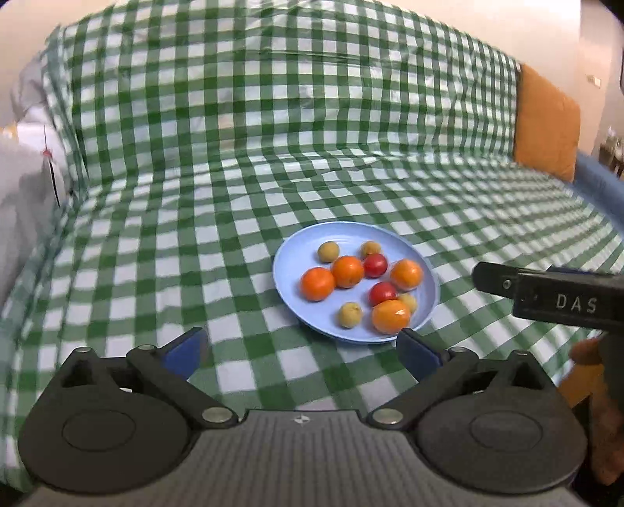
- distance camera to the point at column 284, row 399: 24 cm
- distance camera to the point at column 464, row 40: 62 cm
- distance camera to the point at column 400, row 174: 61 cm
